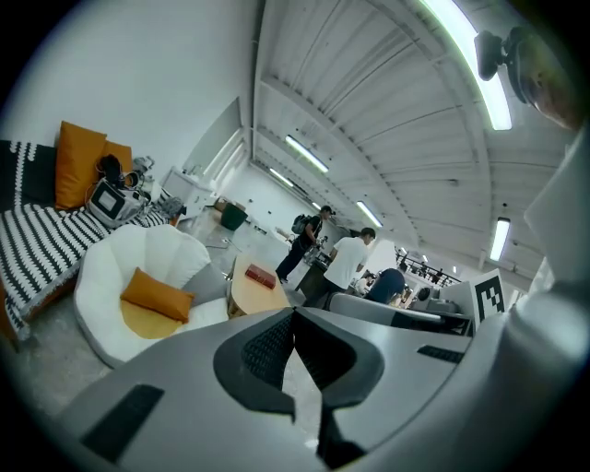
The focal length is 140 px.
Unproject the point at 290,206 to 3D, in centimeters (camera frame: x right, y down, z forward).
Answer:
(-12.1, -103.7, 502.1)

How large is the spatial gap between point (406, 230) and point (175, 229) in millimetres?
4468

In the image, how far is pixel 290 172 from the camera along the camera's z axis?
493.4 centimetres

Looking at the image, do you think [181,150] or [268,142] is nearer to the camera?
[181,150]

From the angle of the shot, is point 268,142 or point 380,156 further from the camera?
point 268,142

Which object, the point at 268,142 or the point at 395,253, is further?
the point at 395,253

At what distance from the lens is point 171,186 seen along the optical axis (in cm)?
156.6

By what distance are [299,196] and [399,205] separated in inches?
135.98

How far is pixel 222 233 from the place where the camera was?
3045 millimetres

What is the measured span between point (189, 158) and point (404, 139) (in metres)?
3.361

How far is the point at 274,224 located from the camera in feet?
16.543

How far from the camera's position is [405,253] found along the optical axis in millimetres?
4653

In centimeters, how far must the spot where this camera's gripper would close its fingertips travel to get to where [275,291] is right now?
114.5

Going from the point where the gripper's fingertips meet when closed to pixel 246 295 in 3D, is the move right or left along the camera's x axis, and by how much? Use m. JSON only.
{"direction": "left", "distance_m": 0.324}

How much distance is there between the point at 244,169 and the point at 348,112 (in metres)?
4.080

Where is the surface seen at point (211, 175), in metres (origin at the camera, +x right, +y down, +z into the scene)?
(-2.172, -1.573, 3.188)

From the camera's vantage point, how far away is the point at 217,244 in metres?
2.343

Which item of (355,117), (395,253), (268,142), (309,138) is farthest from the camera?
(395,253)

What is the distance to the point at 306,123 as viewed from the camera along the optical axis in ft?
7.732

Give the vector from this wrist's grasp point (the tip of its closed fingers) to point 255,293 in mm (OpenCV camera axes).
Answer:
(-287, 373, 840)

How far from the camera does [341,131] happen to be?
6.780 feet

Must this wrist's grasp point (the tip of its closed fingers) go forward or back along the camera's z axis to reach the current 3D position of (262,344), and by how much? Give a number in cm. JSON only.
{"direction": "back", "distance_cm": 4.4}

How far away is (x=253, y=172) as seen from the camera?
15.575 ft

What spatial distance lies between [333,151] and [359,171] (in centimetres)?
74.6

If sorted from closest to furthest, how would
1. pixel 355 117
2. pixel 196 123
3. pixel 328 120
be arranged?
pixel 196 123, pixel 355 117, pixel 328 120

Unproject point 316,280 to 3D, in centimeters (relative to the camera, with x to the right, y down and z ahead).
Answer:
(39.2, 79.5, 234.1)

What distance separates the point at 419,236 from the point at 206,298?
4.911 metres
